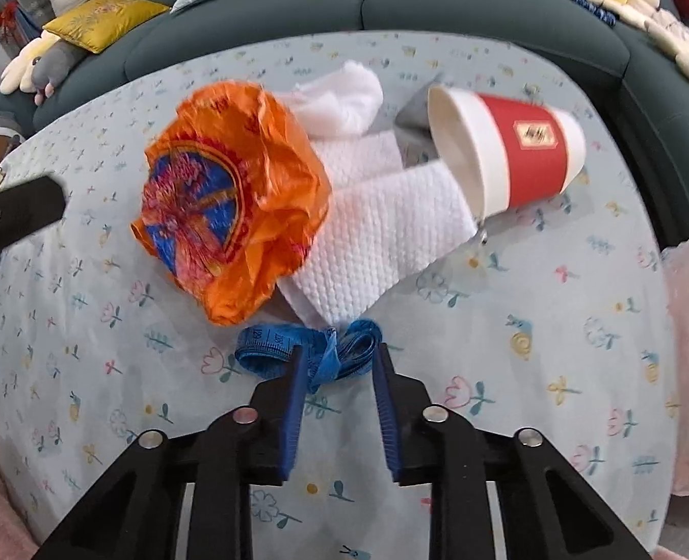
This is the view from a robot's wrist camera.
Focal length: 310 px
* **distance camera to the spot at (508, 178) (inches):** 5.4
* **farther item, the spot at (222, 35) vs the tipped red paper cup at (528, 149):** spot at (222, 35)
* **the spot at (599, 287) depth (inches):** 5.4
* **the crumpled orange plastic bag at (237, 189) camera range (inches):** 5.2
* **depth to the knotted blue tape measure at (263, 342) (inches):** 5.2
* **front-most of the spot at (518, 445), the spot at (269, 107):** spot at (518, 445)
